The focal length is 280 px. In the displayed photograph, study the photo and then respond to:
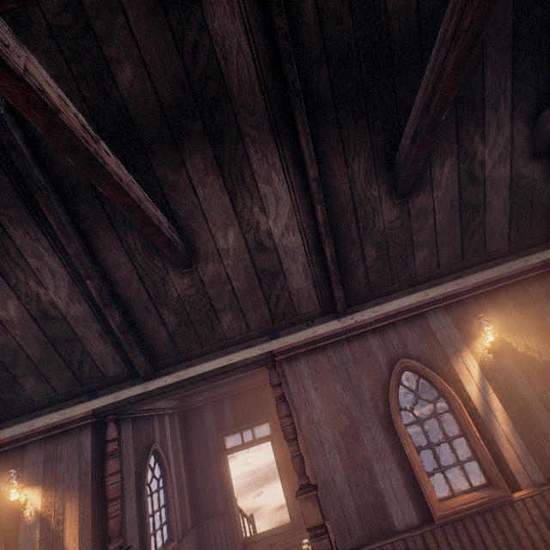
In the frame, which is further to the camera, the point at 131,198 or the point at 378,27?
the point at 378,27

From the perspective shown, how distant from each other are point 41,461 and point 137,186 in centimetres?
549

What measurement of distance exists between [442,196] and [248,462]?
29522 millimetres

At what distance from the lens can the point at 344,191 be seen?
478cm

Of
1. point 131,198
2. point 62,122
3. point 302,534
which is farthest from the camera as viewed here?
point 302,534

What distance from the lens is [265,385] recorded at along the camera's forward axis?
29.2ft

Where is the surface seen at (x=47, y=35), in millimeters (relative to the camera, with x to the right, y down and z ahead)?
(-2991, -3150, 3619)

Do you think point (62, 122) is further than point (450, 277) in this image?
No

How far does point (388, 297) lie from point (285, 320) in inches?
83.9

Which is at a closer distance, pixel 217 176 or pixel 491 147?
pixel 217 176

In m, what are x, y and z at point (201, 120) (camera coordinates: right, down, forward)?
(-1.11, -2.33, 4.16)

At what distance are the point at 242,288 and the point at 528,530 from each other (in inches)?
218

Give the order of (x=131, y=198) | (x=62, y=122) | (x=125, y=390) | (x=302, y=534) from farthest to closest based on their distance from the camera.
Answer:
(x=302, y=534)
(x=125, y=390)
(x=131, y=198)
(x=62, y=122)

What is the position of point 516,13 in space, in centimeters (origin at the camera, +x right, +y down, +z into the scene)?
(368, -398, 418)

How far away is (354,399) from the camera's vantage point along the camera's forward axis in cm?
486

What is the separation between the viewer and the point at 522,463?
13.9 ft

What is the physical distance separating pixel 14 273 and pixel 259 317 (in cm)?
423

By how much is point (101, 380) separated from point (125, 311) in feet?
5.40

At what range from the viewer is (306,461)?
794cm

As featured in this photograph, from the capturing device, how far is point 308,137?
13.8 feet

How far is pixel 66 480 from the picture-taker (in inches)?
193

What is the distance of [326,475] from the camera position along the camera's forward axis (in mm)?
4469

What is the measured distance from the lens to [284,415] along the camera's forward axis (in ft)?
16.2
